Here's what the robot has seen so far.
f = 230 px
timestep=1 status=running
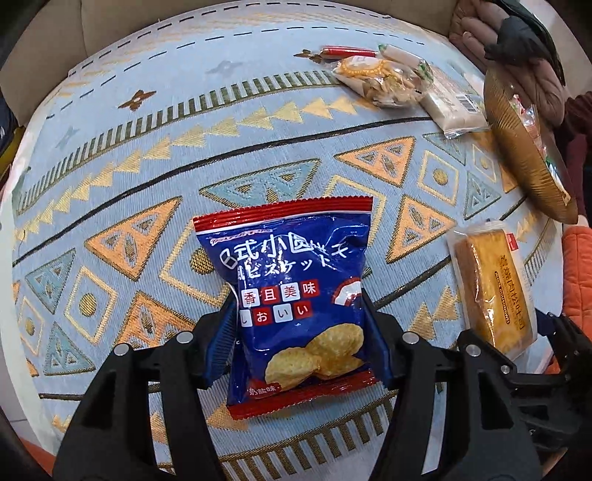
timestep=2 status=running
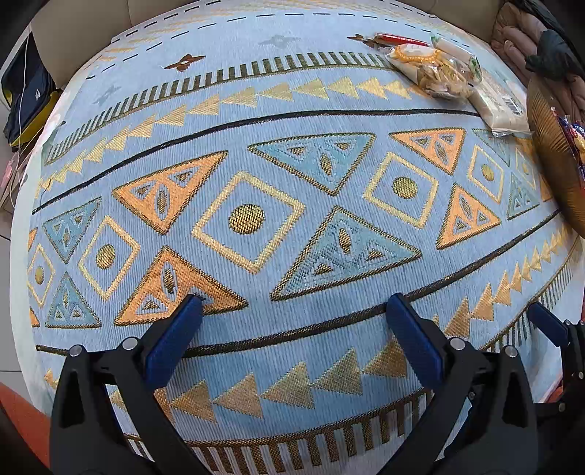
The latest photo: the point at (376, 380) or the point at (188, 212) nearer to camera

the point at (376, 380)

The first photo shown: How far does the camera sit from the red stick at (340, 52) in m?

around 0.177 meters

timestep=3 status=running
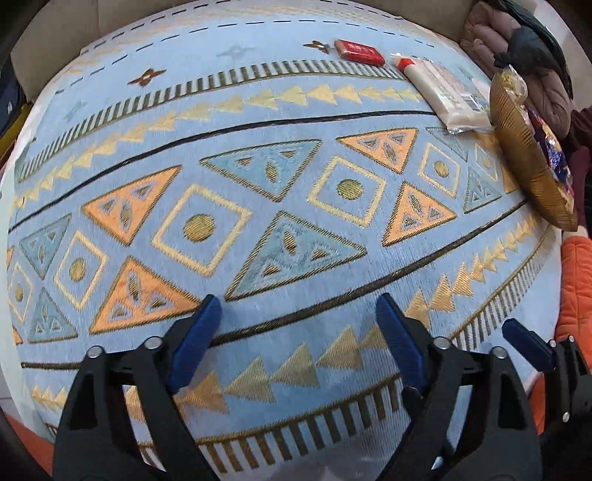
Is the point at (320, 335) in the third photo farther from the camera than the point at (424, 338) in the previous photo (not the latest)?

yep

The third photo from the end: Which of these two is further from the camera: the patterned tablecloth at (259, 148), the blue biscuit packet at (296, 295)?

the patterned tablecloth

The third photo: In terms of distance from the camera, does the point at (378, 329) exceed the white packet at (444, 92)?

nope

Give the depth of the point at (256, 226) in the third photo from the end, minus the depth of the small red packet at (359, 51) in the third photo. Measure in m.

-0.084 meters

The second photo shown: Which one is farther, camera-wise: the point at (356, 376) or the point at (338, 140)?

the point at (338, 140)

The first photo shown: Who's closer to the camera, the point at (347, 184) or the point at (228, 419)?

the point at (228, 419)

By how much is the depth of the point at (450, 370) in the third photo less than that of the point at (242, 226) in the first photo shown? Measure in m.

0.046 meters

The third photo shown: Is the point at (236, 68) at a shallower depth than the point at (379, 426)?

nope

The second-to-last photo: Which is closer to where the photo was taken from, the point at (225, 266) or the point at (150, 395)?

the point at (150, 395)

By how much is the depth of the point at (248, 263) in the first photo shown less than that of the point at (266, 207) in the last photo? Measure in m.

0.037 meters

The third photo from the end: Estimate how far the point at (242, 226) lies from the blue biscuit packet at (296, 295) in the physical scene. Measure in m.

around 0.038 meters

